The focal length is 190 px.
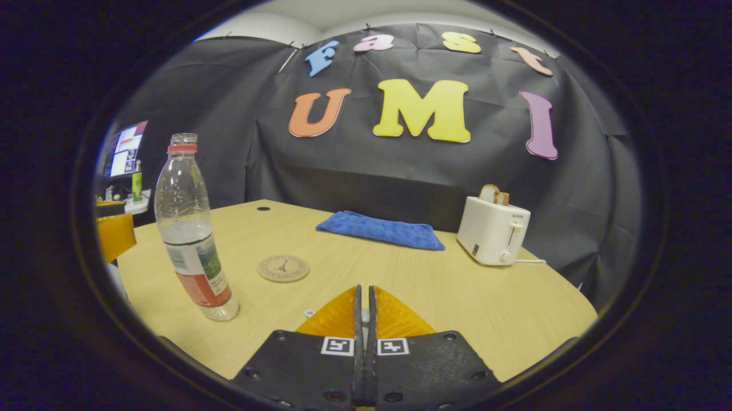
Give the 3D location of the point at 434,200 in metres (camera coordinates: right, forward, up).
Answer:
(0.232, 0.604, 0.040)

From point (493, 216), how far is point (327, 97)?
87.7 centimetres

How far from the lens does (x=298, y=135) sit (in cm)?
76.7

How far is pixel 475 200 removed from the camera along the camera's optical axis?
18.05 inches

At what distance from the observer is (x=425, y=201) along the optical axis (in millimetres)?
619

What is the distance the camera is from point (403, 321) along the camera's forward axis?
0.088 metres

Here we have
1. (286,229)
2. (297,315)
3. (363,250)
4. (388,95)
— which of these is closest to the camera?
(297,315)

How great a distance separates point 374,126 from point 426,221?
461mm

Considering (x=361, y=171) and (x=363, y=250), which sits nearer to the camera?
(x=363, y=250)

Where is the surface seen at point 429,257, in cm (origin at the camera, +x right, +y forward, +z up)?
(14.9, 41.4, -13.0)

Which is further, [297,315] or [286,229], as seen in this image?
[286,229]

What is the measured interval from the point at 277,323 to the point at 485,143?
28.75 inches

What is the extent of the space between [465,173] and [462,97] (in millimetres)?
339

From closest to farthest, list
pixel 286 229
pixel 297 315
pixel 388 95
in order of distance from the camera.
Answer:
pixel 297 315 < pixel 286 229 < pixel 388 95

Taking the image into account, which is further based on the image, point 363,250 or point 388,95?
point 388,95

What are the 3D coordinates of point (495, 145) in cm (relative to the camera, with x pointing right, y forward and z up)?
(43.0, 46.7, 24.9)

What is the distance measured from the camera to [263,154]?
852mm

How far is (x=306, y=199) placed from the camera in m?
0.795

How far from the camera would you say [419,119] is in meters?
0.576

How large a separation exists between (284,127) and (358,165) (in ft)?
1.687

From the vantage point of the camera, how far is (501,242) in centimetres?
33.6

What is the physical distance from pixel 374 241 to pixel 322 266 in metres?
0.195

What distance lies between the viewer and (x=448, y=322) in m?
0.187
